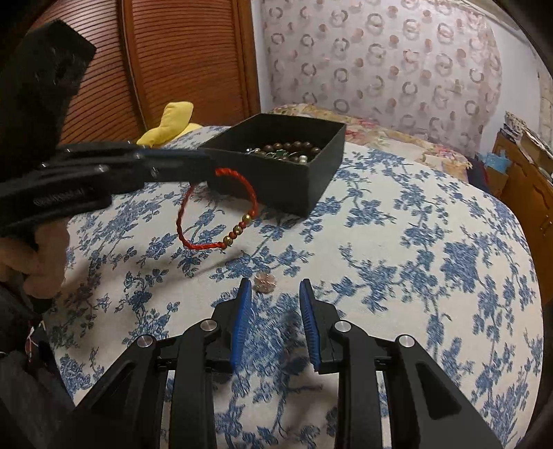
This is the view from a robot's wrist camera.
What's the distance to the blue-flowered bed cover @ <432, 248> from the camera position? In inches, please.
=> 6.3
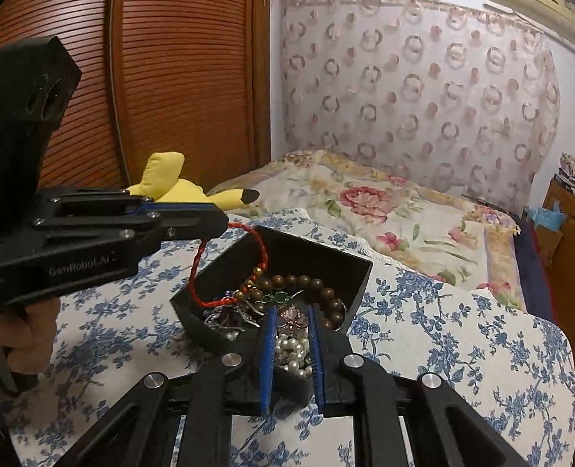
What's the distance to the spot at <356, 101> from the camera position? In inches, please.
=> 69.0
